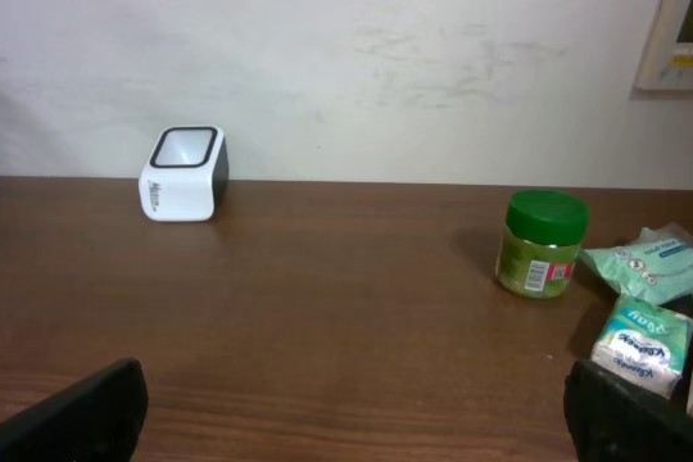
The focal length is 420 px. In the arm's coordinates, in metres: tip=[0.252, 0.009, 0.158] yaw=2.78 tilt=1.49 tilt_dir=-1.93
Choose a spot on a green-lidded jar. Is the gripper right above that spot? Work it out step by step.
Green-lidded jar: at (547, 217)
Going straight down, the gripper lands: below the picture
Offset right in the picture ~ 0.160 m
Offset up in the picture ~ 0.244 m
Picture right, in the arm's axes = (cos(yaw), sin(yaw)) = (cos(2.78), sin(2.78)) = (-0.935, 0.354)
Picture up, in the arm's axes = (-sin(yaw), cos(yaw)) = (-0.354, -0.935)
Move = offset right * picture right + offset up * picture up = 0.160 * (-0.935, 0.354) + 0.244 * (-0.354, -0.935) = (-0.236, -0.172) m
Target = tip + move = (0.252, 0.009) + (-0.236, -0.172) = (0.016, -0.163) m
Distance to move = sqrt((-0.236)**2 + (-0.172)**2) = 0.292 m
Lined up (within 0.02 m)? 0.292 >= 0.02, so no
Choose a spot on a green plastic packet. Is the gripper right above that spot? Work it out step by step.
Green plastic packet: at (657, 268)
Going straight down, the gripper lands: below the picture
Offset right in the picture ~ 0.270 m
Offset up in the picture ~ 0.242 m
Picture right, in the arm's axes = (cos(yaw), sin(yaw)) = (cos(2.78), sin(2.78)) = (-0.935, 0.354)
Picture up, in the arm's axes = (-sin(yaw), cos(yaw)) = (-0.354, -0.935)
Move = offset right * picture right + offset up * picture up = 0.270 * (-0.935, 0.354) + 0.242 * (-0.354, -0.935) = (-0.338, -0.131) m
Target = tip + move = (0.252, 0.009) + (-0.338, -0.131) = (-0.086, -0.122) m
Distance to move = sqrt((-0.338)**2 + (-0.131)**2) = 0.362 m
Lined up (within 0.02 m)? 0.362 >= 0.02, so no
